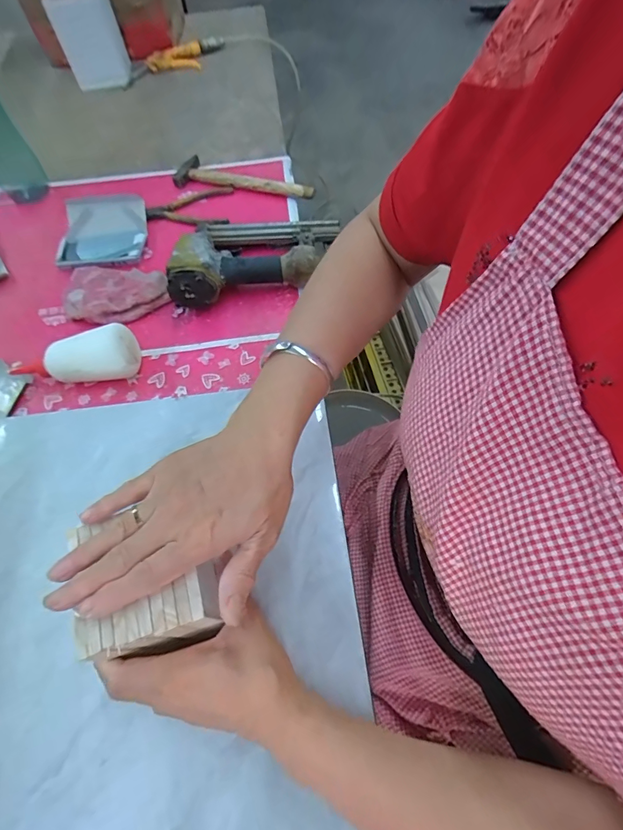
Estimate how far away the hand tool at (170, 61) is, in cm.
96.5
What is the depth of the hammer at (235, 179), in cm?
71.0
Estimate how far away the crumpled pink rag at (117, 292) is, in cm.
58.5
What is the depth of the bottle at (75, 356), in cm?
50.9
